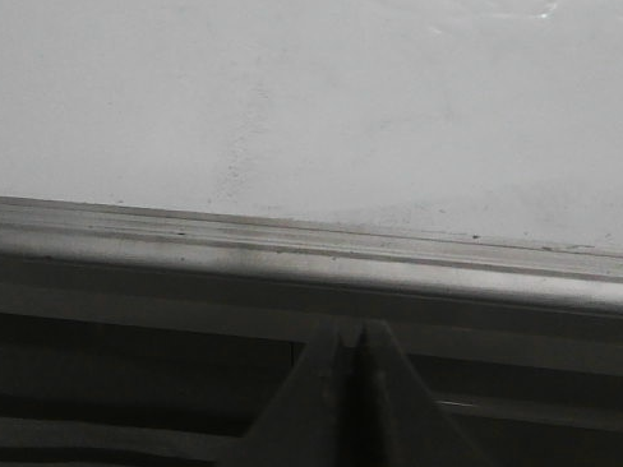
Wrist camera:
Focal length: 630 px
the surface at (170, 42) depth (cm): 21.4
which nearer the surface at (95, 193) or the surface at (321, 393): surface at (321, 393)
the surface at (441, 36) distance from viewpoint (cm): 20.2
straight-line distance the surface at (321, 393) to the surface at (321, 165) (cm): 12.7
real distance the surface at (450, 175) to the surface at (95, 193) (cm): 11.8
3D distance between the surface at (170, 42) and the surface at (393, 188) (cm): 9.1
